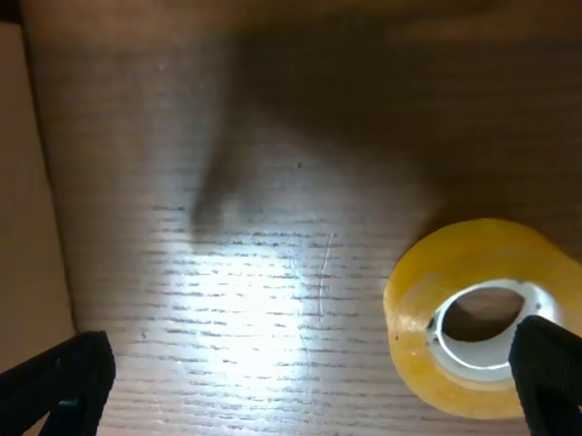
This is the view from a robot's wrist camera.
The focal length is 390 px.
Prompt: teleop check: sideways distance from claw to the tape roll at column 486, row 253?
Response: right by 0.05 m

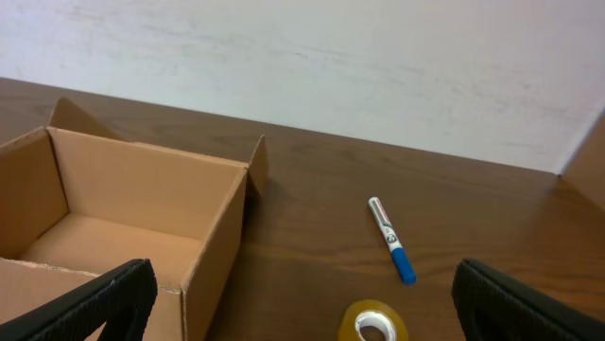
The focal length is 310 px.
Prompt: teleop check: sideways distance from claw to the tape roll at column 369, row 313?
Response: right by 0.06 m

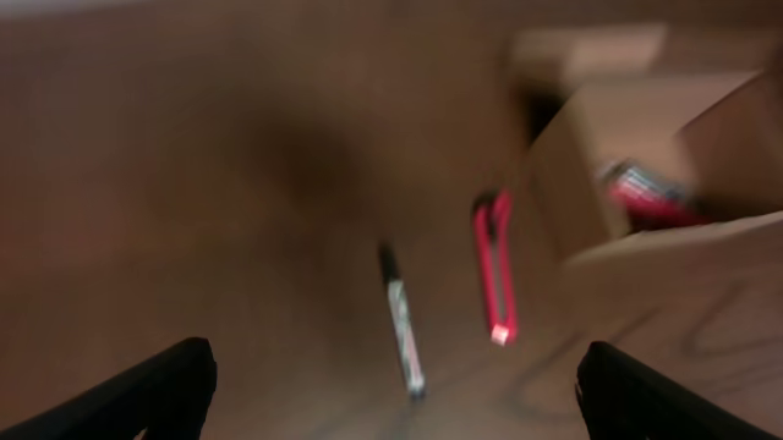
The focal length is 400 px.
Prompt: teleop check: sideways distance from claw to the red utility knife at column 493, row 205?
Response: right by 0.11 m

